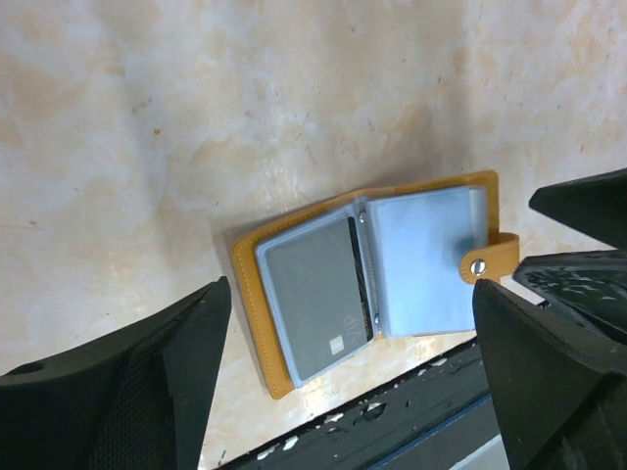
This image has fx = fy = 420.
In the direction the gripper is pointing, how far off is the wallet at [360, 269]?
2.4 inches
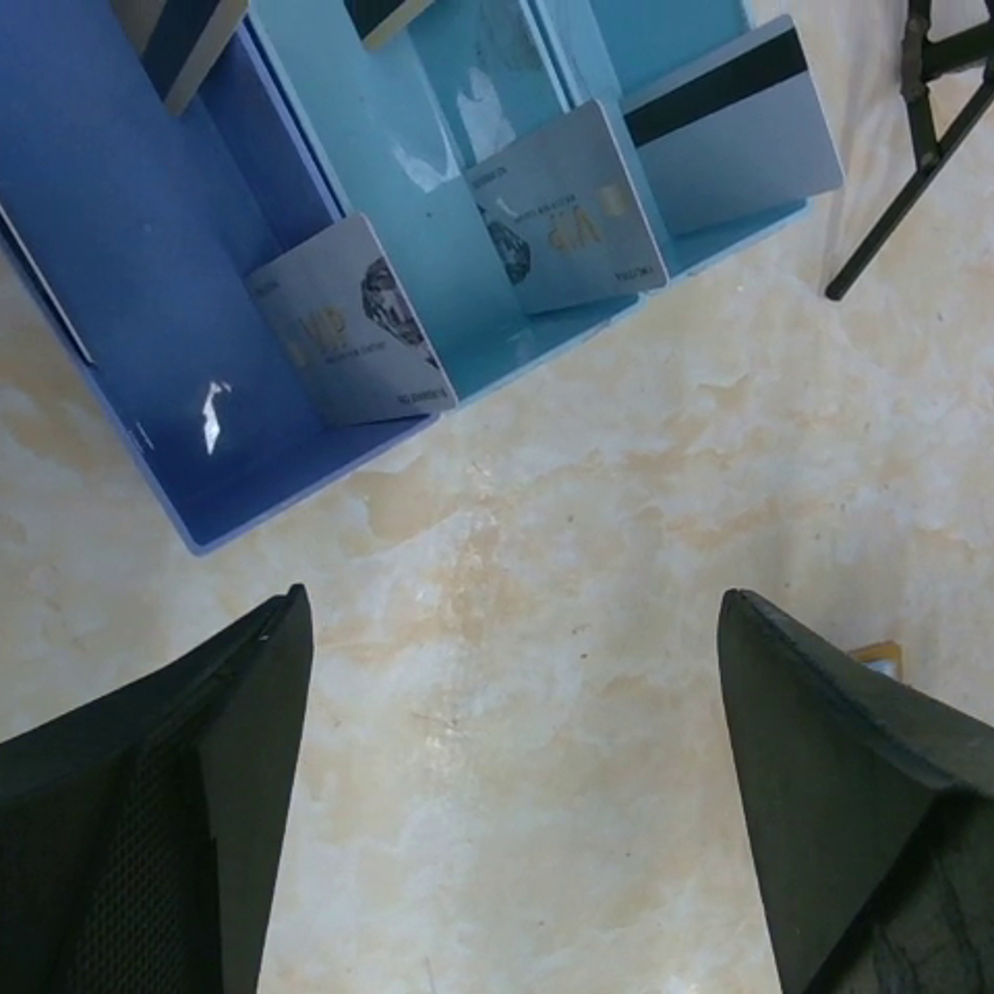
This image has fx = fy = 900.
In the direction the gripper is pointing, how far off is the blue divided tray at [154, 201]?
6.3 inches
